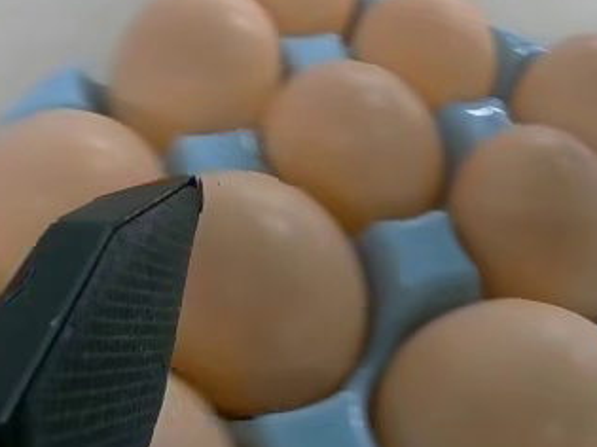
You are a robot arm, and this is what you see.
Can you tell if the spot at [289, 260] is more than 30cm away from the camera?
Nope.
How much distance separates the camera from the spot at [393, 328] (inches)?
Around 5.4in.
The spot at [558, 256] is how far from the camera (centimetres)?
15.2cm.
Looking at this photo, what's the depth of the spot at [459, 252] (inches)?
Close to 5.9in.
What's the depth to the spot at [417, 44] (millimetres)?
202mm or so.
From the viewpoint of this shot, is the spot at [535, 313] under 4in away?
Nope.
